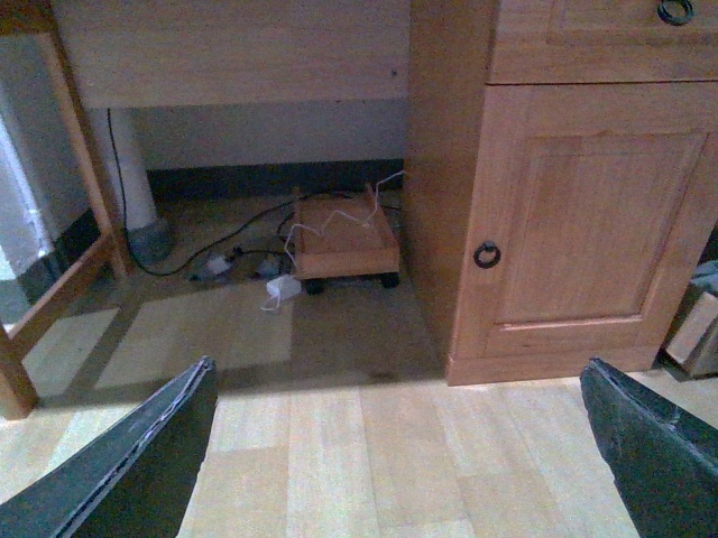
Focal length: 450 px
camera to the spot at (97, 515) distance pls
Tell me briefly. -> I'd say 62 mm.
Guess how far the spot at (470, 411) is from the lens. Tell me briefly. -> Around 784 mm.
How far away does the spot at (638, 141) sit from the point where this was shot? Tell me briefly. -> Roughly 639 mm from the viewpoint.
Please report the distance between the lens and the spot at (664, 163). Tell me briefly. -> About 662 mm.
Please determine how far apart the spot at (638, 141) and the spot at (470, 411) are. Tell me briefly. -> Around 503 mm, point to point.
